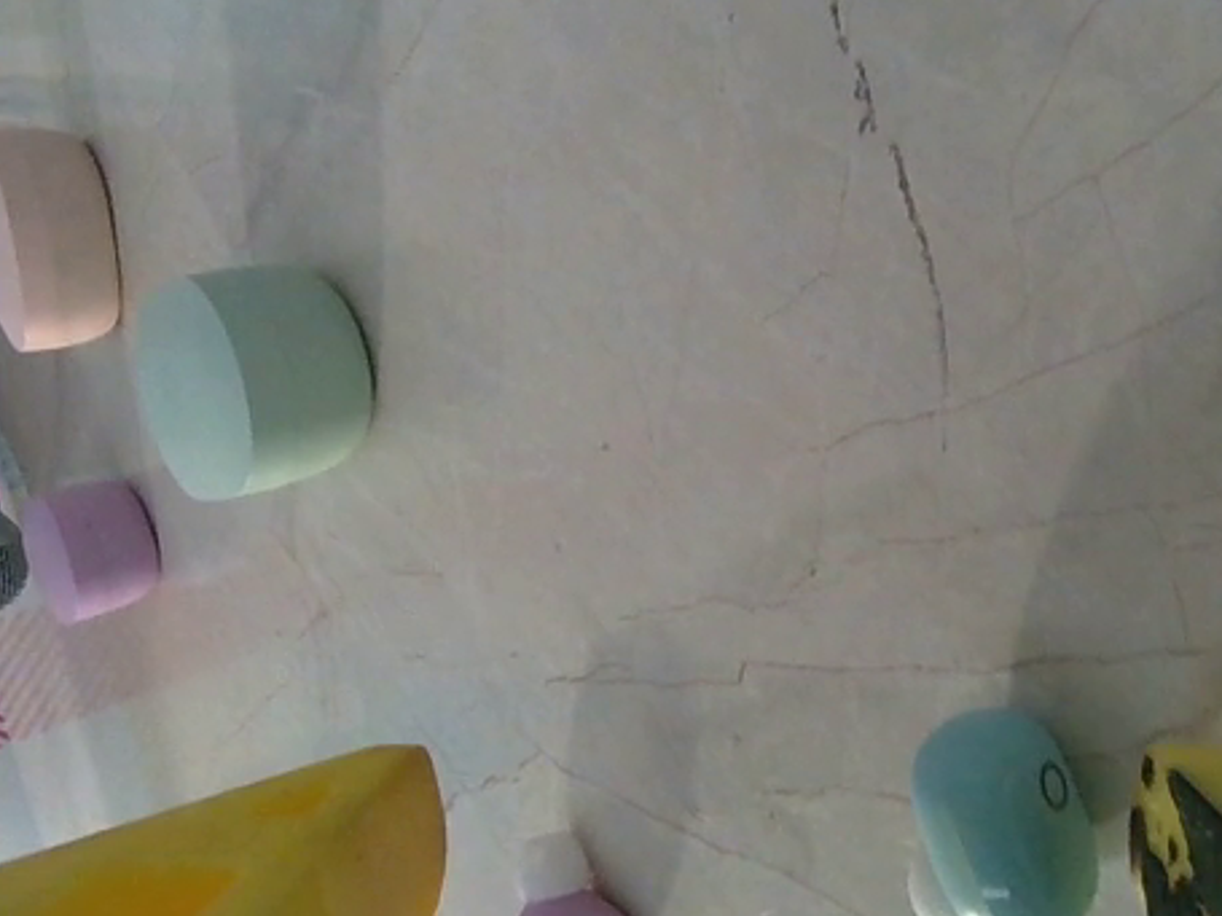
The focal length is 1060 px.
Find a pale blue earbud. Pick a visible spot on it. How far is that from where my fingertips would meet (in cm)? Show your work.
Where the fingertips would meet: pixel (785, 802), depth: about 9.3 cm
Pale blue earbud: pixel (1000, 826), depth: about 9.5 cm
Forward = object depth - fingertip depth = 9.5 - 9.3 = 0.2 cm
Right of the fingertips: about 1.9 cm
Down from the fingertips: about 0.3 cm
Distance = sqrt(forward^2 + right^2 + down^2) = sqrt(0.2^2 + 1.9^2 + 0.3^2) = 1.9 cm
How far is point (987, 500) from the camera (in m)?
0.103
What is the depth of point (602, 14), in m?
0.126
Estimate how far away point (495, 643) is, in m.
0.182
